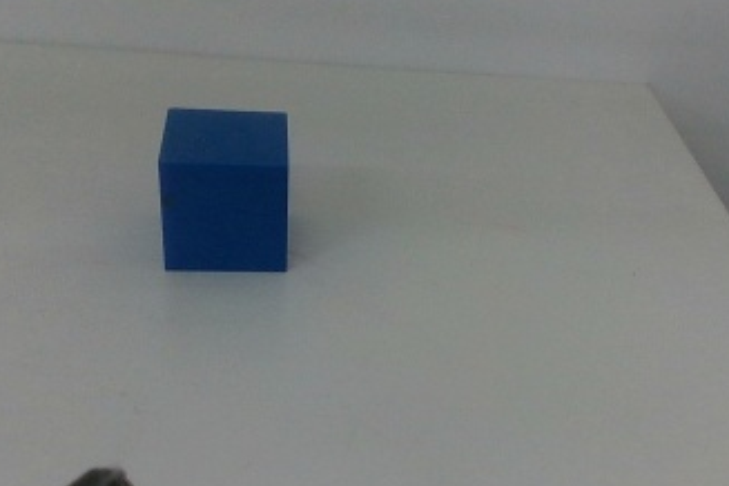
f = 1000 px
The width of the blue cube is 5.0 cm.
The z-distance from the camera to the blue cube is 42.1 cm.
